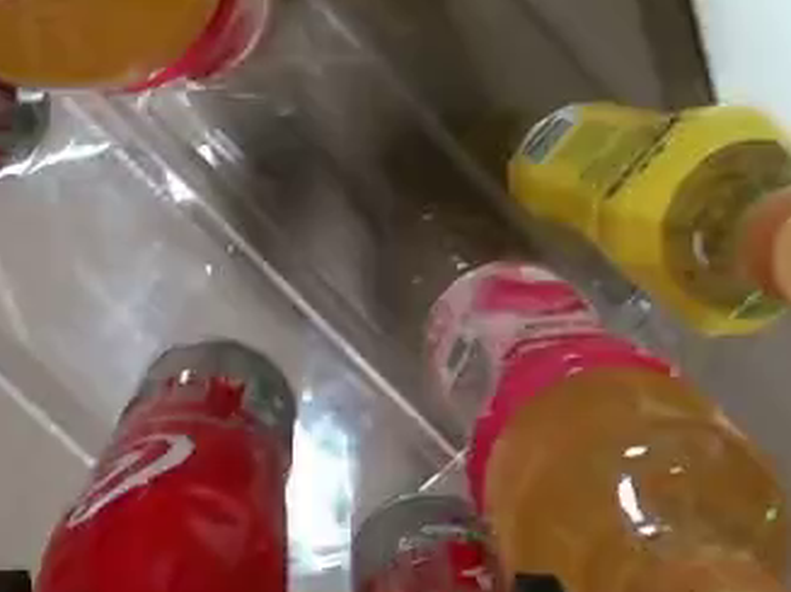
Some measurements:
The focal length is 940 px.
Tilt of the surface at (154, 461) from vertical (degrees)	5
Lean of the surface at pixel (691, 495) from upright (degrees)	30
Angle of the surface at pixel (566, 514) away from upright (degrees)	25
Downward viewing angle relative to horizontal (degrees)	76
